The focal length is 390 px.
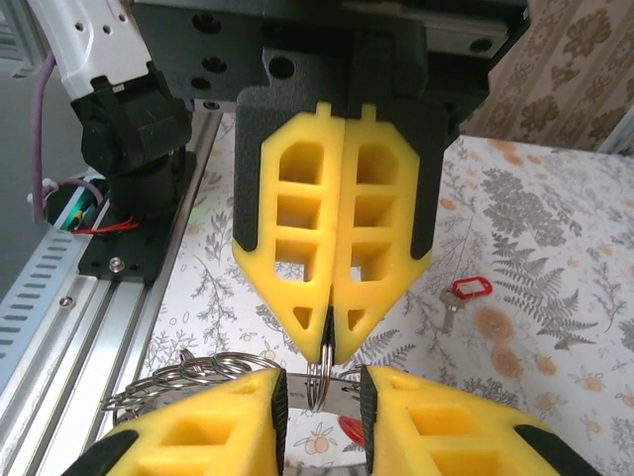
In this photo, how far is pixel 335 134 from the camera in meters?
0.094

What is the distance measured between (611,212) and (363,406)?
2.016ft

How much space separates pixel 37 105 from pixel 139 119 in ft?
0.245

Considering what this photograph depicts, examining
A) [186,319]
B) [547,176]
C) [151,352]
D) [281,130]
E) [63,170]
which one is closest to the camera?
[281,130]

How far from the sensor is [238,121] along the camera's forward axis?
3.60 inches

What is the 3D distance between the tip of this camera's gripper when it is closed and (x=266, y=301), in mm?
25

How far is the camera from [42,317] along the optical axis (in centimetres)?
32.4

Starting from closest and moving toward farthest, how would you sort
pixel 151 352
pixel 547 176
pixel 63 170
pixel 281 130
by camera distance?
pixel 281 130, pixel 151 352, pixel 63 170, pixel 547 176

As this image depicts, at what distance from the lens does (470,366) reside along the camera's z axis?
350 mm

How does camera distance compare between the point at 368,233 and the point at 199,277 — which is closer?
the point at 368,233

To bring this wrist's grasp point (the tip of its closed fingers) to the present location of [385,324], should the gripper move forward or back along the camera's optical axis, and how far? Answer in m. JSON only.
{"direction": "forward", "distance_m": 0.274}

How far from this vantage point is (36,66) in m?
0.591

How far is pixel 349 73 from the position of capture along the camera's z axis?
96 millimetres

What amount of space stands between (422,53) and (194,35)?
5.7 cm

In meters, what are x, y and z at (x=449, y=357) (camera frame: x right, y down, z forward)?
(0.118, 0.109, 0.352)

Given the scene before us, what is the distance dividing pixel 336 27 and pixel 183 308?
30.9cm

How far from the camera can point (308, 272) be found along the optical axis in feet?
0.343

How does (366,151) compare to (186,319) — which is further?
(186,319)

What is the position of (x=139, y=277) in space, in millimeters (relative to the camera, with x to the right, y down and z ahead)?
(-167, 36, 356)

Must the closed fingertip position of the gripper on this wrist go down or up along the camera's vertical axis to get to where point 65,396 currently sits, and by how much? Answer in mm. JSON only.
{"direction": "down", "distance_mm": 83}

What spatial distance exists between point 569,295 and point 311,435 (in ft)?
1.065

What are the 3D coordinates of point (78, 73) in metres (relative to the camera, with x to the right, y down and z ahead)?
(-0.182, -0.123, 0.288)

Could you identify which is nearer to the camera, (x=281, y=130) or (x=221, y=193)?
(x=281, y=130)

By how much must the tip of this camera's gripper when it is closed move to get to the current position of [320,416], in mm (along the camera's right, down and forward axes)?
(-1, 105, 208)

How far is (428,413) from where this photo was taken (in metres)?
0.071

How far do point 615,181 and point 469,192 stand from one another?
27.4cm

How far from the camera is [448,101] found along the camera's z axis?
0.417 ft
